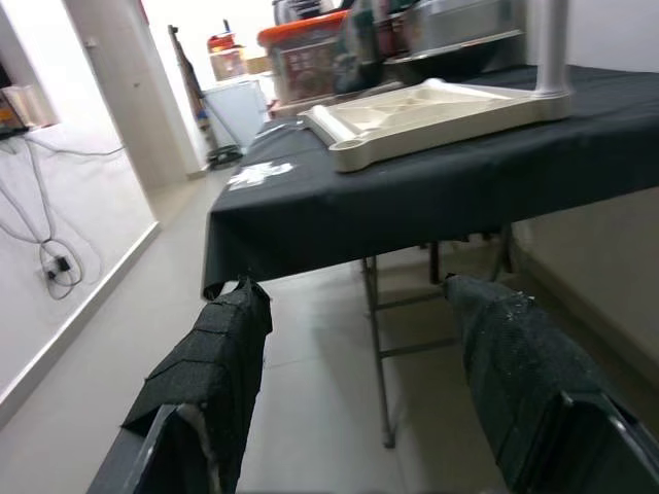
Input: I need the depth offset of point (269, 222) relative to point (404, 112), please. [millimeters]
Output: -209 mm.
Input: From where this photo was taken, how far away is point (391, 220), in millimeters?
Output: 579 mm.
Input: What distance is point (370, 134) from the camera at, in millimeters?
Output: 660 mm.
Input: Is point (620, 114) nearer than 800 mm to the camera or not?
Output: Yep.
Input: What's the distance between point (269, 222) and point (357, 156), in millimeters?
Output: 160 mm.
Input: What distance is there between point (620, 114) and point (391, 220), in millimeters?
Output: 373 mm.
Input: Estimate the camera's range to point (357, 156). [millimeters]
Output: 609 mm.
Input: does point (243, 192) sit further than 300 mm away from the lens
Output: Yep.
